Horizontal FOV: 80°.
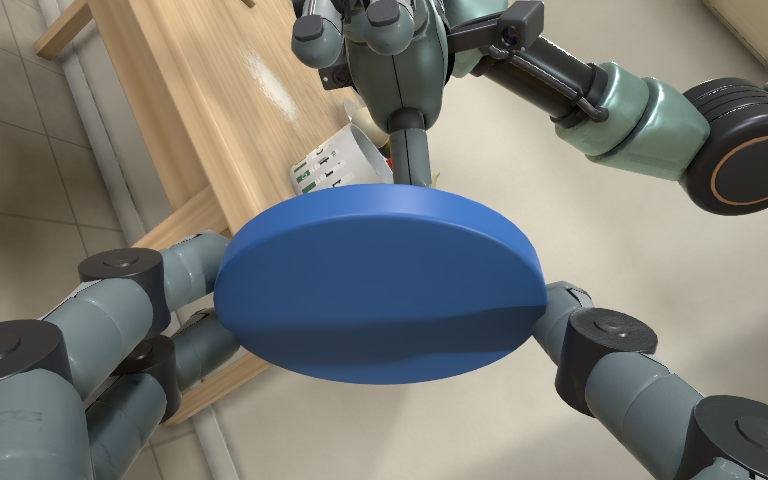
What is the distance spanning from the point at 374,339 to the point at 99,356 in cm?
6.8

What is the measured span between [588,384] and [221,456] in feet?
3.972

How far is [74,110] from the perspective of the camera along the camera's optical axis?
143.5cm

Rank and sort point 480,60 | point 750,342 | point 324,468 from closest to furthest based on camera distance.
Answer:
point 480,60 < point 750,342 < point 324,468

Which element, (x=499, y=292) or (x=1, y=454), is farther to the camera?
(x=499, y=292)

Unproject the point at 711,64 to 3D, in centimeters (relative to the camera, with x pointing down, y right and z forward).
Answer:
(-31.8, 59.4, 83.4)

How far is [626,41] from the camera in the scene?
2.922 feet

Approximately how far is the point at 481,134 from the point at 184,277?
935 millimetres

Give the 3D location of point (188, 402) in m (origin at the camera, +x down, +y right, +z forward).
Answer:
(0.377, -0.454, 1.067)

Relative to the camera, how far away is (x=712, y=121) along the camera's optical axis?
375 millimetres

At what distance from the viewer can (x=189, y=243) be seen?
11.1 cm

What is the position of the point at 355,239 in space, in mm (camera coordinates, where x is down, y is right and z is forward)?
(0, -6, 93)

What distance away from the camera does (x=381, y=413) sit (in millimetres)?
988

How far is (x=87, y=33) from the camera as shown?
1488 mm

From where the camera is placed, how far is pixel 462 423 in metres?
0.924

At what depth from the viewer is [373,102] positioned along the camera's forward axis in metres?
0.264

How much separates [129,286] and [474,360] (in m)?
0.095

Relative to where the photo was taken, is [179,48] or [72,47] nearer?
[179,48]

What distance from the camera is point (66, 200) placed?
3.977ft

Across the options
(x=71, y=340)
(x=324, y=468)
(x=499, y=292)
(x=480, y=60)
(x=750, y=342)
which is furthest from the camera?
(x=324, y=468)

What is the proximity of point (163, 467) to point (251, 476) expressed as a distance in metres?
0.196

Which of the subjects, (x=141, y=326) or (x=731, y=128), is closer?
(x=141, y=326)

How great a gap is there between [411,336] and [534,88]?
0.307 meters
